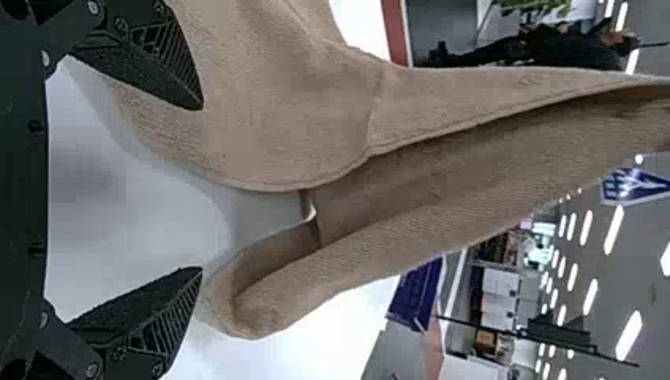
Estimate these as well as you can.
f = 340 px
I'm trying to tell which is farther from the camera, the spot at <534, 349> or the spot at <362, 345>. The spot at <534, 349>
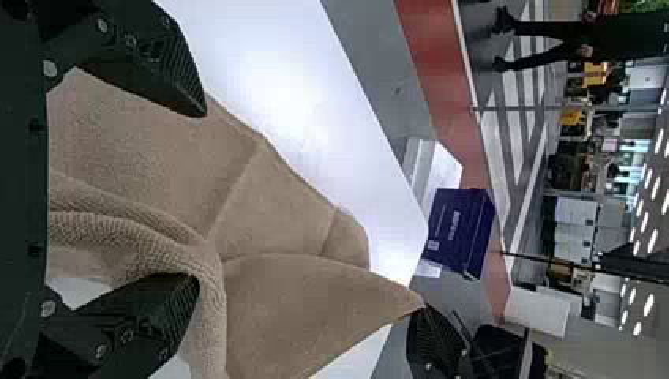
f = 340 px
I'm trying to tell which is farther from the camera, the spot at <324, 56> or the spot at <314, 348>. The spot at <324, 56>
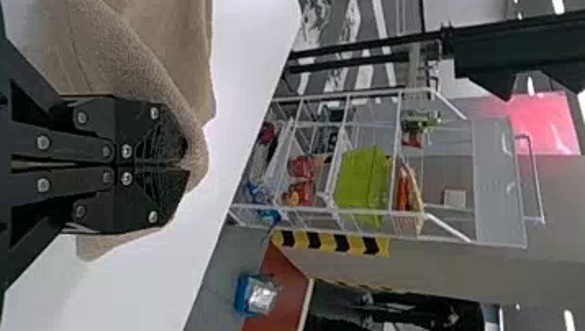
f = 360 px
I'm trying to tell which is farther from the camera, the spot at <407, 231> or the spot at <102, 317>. The spot at <407, 231>
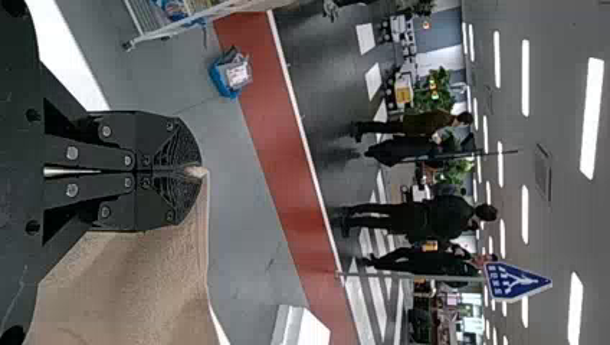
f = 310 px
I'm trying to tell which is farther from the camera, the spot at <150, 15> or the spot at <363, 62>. The spot at <363, 62>
